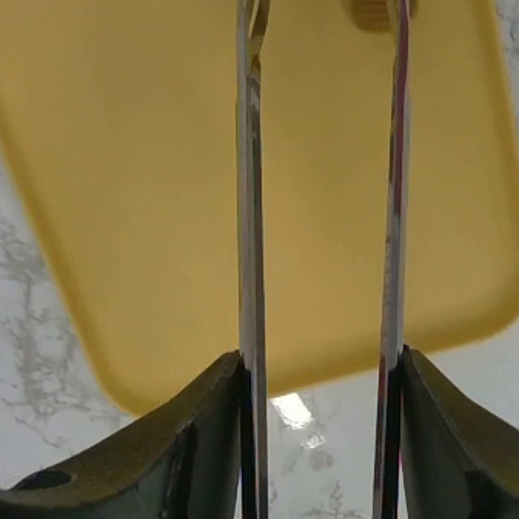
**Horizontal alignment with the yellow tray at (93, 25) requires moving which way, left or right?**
Left, no doubt.

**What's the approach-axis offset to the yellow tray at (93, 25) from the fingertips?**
The yellow tray at (93, 25): 6.7 inches.

